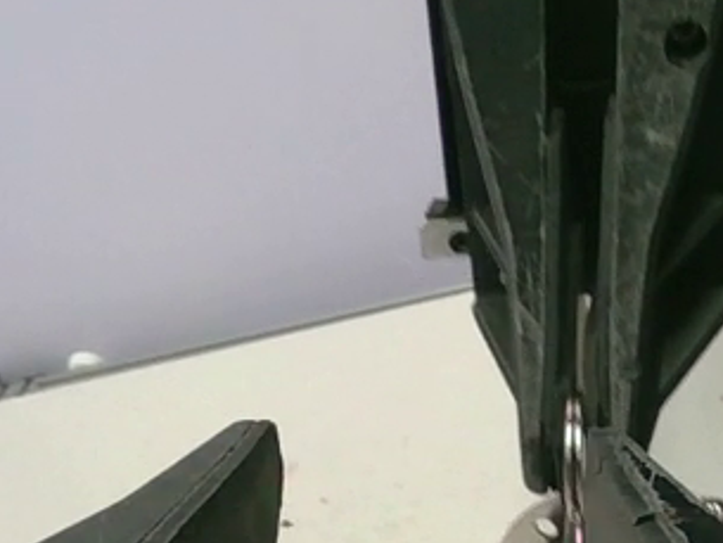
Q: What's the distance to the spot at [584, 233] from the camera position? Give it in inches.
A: 7.5
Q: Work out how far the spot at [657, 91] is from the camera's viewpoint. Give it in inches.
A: 7.2
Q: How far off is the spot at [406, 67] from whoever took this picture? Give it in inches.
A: 32.6
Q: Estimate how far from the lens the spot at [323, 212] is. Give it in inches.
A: 35.9
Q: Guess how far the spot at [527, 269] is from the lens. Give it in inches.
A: 7.1
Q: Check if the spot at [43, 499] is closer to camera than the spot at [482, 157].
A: no
